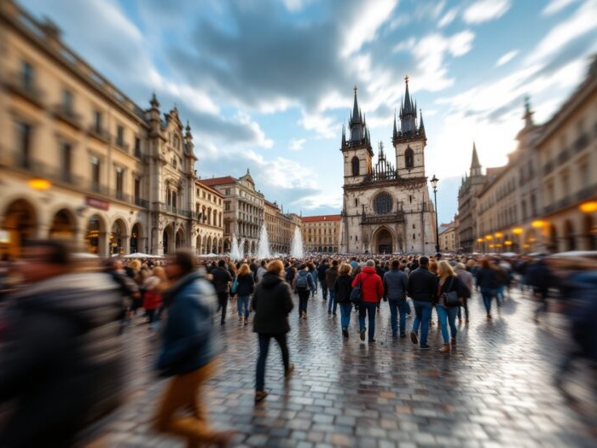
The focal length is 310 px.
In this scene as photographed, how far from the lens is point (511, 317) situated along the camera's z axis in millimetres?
10260

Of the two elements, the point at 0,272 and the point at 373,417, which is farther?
the point at 0,272

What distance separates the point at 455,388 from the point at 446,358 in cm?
152

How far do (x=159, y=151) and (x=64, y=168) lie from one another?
37.5ft

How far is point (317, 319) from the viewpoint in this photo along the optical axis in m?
10.2

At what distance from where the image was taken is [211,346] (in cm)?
294

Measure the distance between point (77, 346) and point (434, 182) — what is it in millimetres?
27398

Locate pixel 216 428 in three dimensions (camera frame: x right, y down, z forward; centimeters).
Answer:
(-97, 240, 357)

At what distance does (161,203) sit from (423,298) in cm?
2806

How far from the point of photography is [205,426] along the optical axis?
290 centimetres

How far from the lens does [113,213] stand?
23.1m

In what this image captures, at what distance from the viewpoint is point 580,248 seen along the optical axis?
21520mm

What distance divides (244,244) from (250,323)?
54.9 meters

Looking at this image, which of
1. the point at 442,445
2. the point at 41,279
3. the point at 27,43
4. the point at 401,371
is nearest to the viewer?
the point at 41,279

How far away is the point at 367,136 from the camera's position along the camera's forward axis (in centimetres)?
7440

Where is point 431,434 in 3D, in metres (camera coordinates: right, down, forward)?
(1.49, 2.38, 3.50)

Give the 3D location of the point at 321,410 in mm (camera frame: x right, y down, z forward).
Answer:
(293, 2457, 4047)

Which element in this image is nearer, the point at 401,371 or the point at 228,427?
the point at 228,427

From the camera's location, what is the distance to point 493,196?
1796 inches

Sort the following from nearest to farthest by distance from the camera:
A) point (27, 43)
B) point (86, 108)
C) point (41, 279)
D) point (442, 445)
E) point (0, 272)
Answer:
point (41, 279) → point (442, 445) → point (0, 272) → point (27, 43) → point (86, 108)

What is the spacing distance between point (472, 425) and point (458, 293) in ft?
11.9

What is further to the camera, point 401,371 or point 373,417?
point 401,371

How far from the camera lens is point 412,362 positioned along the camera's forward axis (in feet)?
19.5
